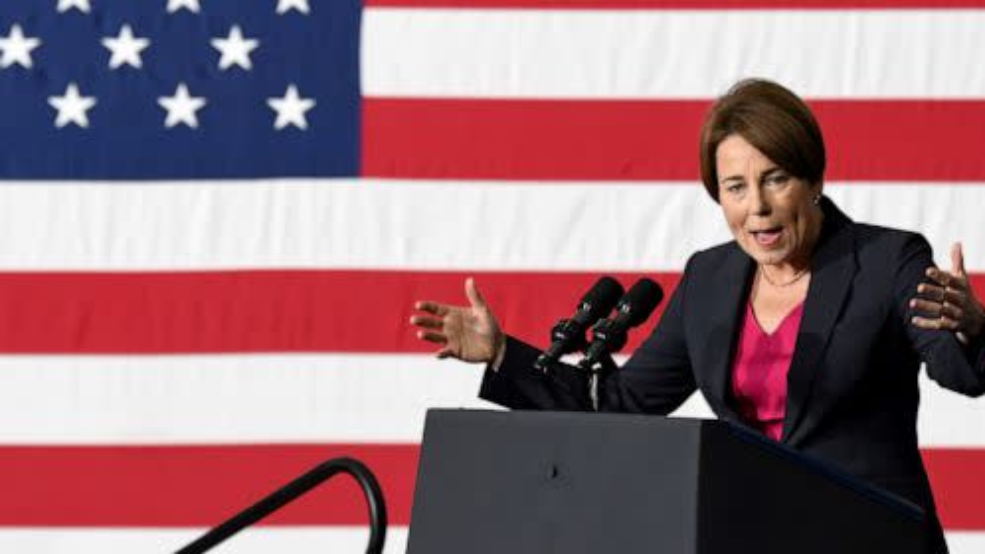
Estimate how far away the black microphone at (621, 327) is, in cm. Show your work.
Edge pixels: (657, 282), (582, 366)
Real span across the view ≈ 18.0 cm
Apparent span = √((657 − 582)² + (366 − 282)²) = 113 px
Focal length ≈ 6330 px
Distance from the camera = focal length × real span ÷ apparent span = 6330 × 18.0 ÷ 113 = 1008.3 cm
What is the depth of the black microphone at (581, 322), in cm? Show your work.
Edge pixels: (619, 282), (538, 367)
Real span across the view ≈ 18.8 cm
Apparent span = √((619 − 538)² + (367 − 282)²) = 117 px
Distance from the camera = focal length × real span ÷ apparent span = 6330 × 18.8 ÷ 117 = 1017.1 cm
